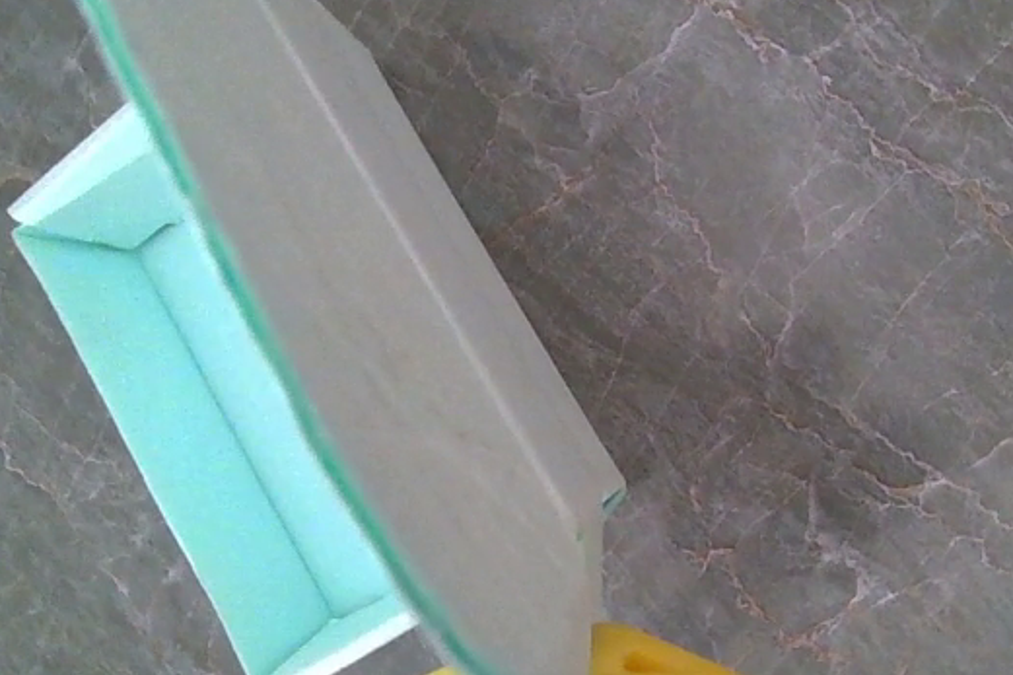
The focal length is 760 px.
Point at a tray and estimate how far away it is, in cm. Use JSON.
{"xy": [175, 405], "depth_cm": 22.4}
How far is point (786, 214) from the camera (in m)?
0.200
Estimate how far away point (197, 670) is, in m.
0.246
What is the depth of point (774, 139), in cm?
20.1
